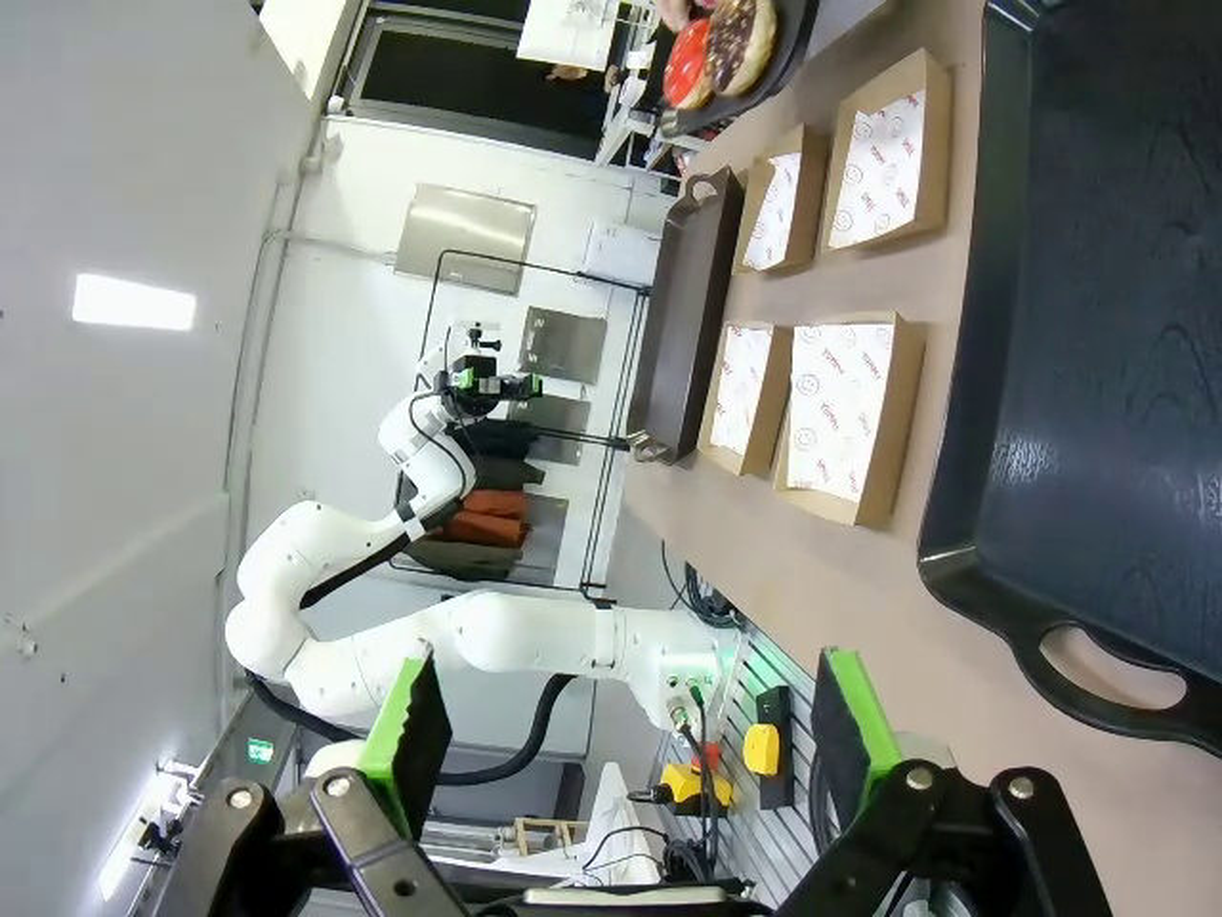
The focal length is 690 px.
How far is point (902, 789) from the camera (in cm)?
8.8
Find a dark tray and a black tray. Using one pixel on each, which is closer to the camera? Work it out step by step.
Dark tray: pixel (676, 335), depth: about 96.2 cm
Black tray: pixel (1075, 511), depth: about 28.2 cm
Comparison: 28.2 < 96.2
Closer: black tray
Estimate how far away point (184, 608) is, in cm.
338.5
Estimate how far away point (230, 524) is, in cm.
397.2
